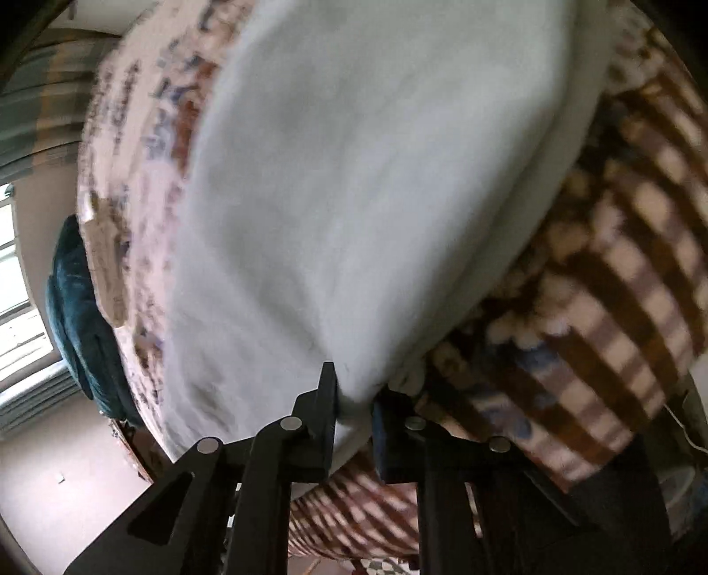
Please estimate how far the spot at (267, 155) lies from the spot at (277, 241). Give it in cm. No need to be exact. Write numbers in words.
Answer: Five centimetres
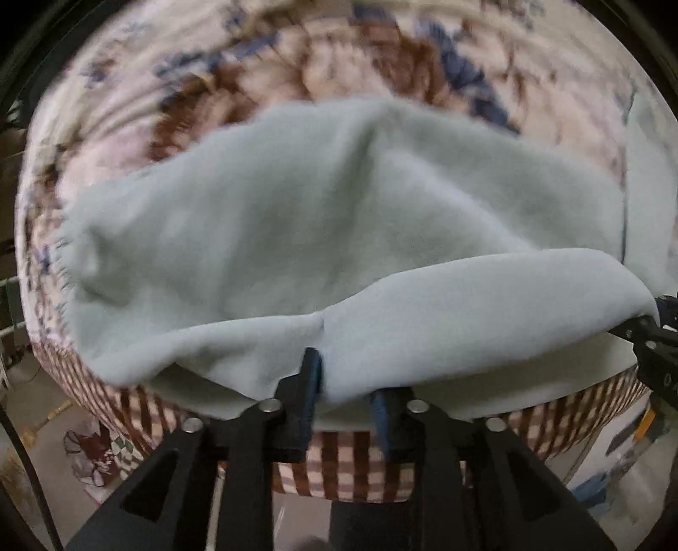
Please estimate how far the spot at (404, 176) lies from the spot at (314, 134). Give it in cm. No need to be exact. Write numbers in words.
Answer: Seven centimetres
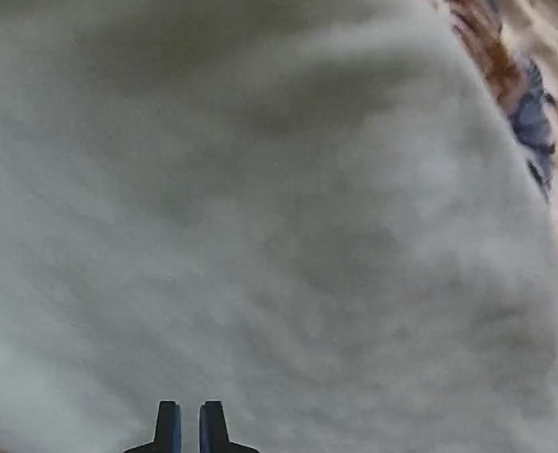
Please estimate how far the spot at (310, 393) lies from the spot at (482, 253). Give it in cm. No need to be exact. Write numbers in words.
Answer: Eight centimetres
